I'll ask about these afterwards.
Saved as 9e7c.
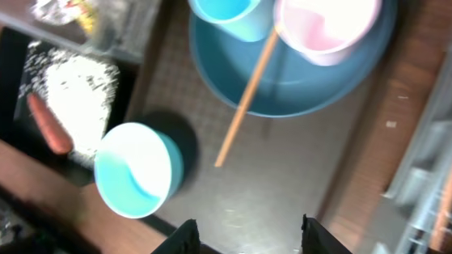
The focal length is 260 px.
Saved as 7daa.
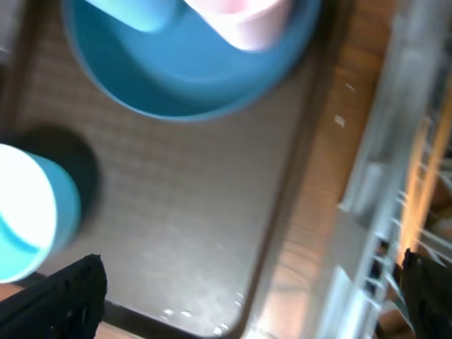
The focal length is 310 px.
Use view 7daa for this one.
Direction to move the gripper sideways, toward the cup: left.
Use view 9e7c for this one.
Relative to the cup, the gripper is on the left.
